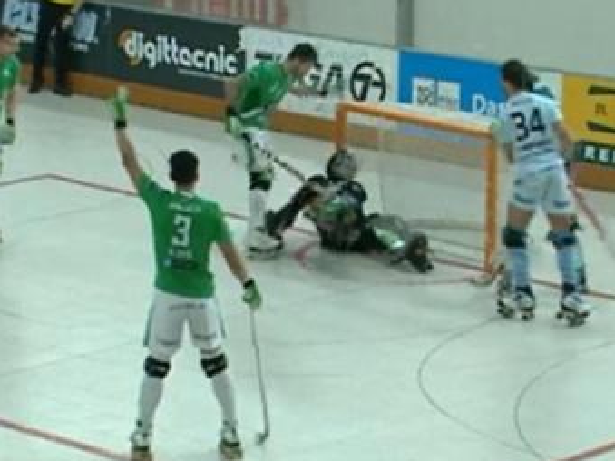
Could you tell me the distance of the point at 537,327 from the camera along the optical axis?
1777 centimetres

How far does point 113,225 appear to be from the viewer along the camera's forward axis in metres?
21.1

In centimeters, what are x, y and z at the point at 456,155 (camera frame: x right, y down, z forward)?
(123, -62, 2003)

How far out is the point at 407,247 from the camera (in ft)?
63.8

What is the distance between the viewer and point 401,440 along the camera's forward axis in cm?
1501

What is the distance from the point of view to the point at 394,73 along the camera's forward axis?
24.3 m

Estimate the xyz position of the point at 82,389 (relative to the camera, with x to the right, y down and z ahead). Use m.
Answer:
(-1.49, 1.05, 16.03)

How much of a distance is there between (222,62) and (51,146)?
2264 millimetres

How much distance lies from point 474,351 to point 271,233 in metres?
3.34

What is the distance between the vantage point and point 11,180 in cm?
2298

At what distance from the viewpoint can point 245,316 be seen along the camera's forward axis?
18.1 meters

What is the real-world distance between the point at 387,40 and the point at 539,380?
12.9 metres

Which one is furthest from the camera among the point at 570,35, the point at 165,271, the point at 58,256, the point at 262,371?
the point at 570,35

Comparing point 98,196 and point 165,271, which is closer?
point 165,271

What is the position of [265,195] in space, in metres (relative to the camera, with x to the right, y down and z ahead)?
(-0.35, -0.30, 20.23)

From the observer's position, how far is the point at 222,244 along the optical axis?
542 inches

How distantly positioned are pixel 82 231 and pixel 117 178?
7.49ft

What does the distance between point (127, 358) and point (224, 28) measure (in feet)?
31.0

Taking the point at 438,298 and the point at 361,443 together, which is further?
the point at 438,298

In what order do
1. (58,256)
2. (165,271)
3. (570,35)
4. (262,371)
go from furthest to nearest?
(570,35)
(58,256)
(262,371)
(165,271)

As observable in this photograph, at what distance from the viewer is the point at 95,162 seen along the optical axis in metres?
23.9

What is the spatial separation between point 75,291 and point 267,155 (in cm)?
205
